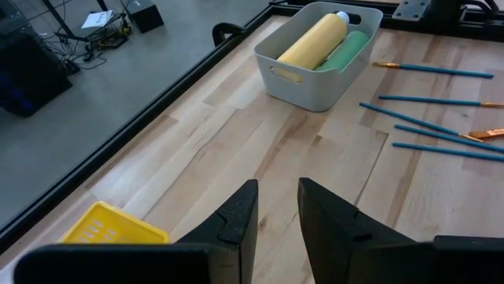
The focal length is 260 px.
(1) How far is the fingertip position from the green bottle at [350, 49] (cm)? Return JSON.
Solution: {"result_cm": 37.4}
(2) to point at the yellow bottle at [315, 39] how must the gripper move in left right and up down
Answer in cm. Return JSON. Positive means left and up.
Solution: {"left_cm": -8.3, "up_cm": 7.3}
(3) camera to the yellow bottle at [315, 39] distance pls
Answer in cm. Return JSON.
Solution: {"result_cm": 39.2}
